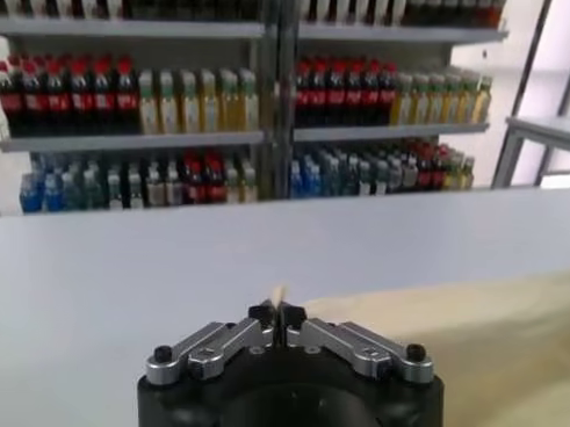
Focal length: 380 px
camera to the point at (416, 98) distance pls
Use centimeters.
157.0
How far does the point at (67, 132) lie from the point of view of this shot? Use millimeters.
1208
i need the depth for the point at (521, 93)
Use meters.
1.584
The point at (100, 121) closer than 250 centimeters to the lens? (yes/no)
yes
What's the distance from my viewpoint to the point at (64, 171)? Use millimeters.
1329
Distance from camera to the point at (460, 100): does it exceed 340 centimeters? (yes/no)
no
